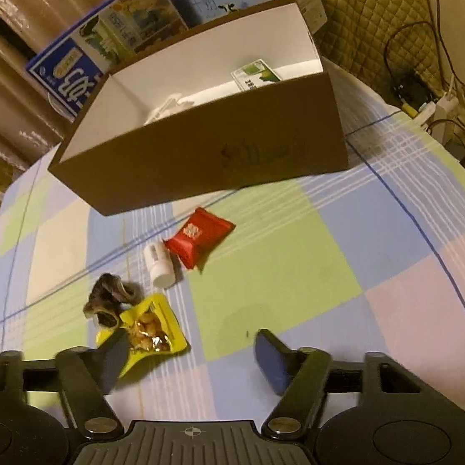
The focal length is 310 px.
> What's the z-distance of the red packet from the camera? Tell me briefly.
32.2 centimeters or so.
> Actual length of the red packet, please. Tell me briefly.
My estimate is 5.9 centimeters.
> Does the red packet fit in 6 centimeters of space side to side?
Yes.
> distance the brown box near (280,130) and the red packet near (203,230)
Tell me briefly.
I get 12.7 centimeters.
